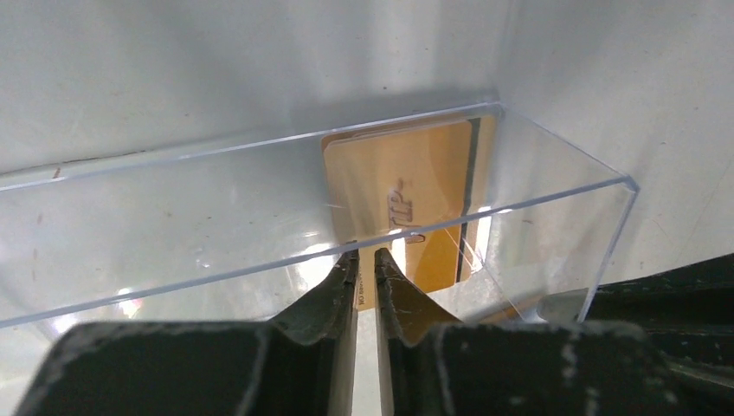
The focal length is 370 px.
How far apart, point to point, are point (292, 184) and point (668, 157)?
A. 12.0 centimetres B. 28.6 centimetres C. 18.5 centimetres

C

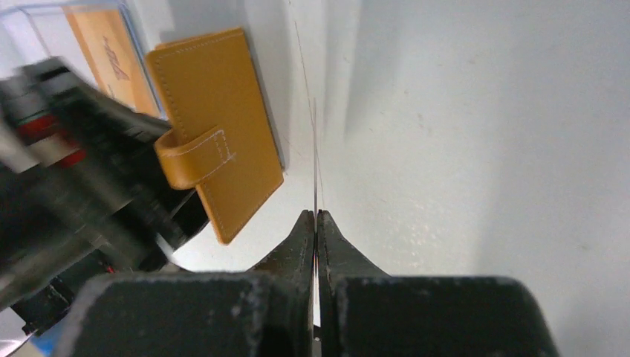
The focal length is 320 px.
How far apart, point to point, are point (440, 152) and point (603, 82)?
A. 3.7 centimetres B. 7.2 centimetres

B

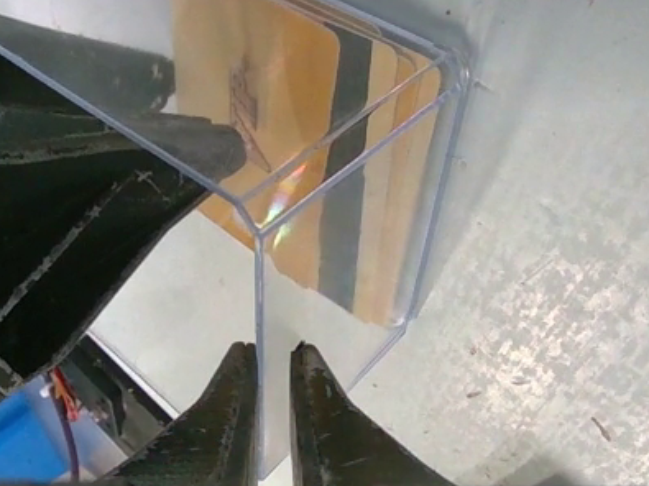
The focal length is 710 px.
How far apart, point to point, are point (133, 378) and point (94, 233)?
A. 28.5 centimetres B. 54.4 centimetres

A

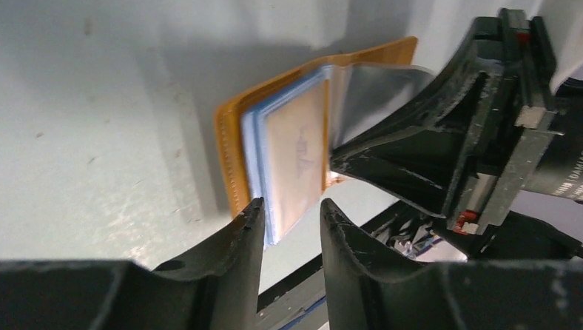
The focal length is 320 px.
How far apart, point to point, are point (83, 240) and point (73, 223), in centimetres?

1.1 centimetres.

